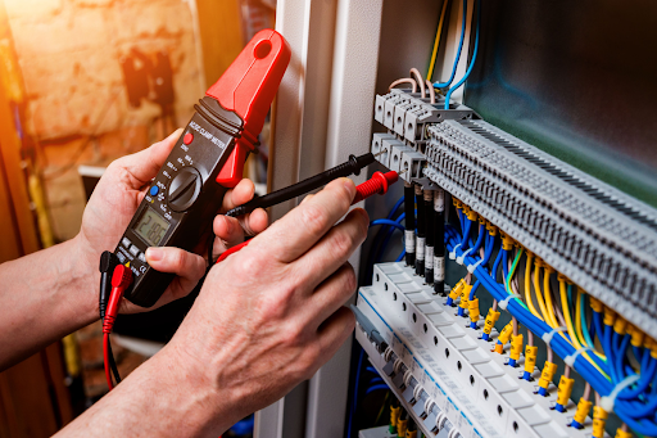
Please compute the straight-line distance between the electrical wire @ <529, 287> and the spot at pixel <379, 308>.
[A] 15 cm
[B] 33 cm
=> A
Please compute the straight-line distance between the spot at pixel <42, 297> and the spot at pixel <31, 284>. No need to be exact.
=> 2 cm
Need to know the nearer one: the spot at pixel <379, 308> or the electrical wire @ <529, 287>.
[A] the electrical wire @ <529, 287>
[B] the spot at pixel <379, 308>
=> A
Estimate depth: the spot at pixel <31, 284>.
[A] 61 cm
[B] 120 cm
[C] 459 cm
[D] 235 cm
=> A
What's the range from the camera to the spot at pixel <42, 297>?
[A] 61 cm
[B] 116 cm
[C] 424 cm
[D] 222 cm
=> A
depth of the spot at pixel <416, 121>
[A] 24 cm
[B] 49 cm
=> B
